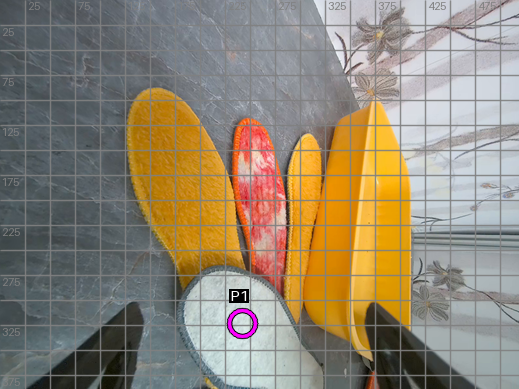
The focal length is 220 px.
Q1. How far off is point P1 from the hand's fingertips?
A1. 10.1 cm.

